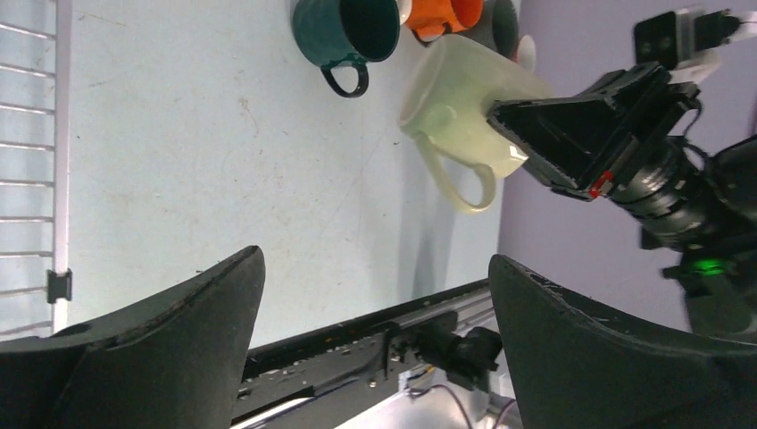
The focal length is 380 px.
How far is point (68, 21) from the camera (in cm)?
23.5
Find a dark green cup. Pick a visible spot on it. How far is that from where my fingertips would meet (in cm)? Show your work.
Where the fingertips would meet: pixel (376, 261), depth ≈ 14.9 cm
Dark green cup: pixel (361, 26), depth ≈ 44.4 cm
Forward = object depth - fingertip depth = 44.4 - 14.9 = 29.5 cm
Right of the fingertips ≈ -2.1 cm
Down from the fingertips ≈ -23.8 cm
Distance = √(forward² + right² + down²) = √(29.5² + (-2.1)² + (-23.8)²) = 38.0 cm
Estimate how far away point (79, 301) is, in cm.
30.8
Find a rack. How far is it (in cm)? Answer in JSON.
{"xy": [35, 272], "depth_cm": 28.6}
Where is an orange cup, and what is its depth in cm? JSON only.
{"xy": [429, 24], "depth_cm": 52.0}
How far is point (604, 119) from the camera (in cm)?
26.1
